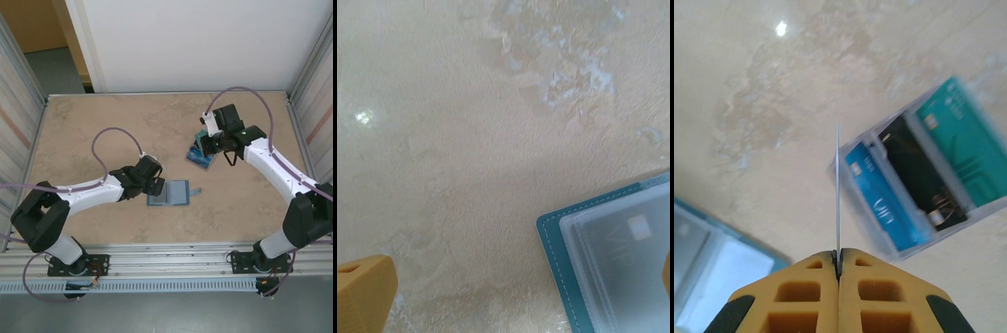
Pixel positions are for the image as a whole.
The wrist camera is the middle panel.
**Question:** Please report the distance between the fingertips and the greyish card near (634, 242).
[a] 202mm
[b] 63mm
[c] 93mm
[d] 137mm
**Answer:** b

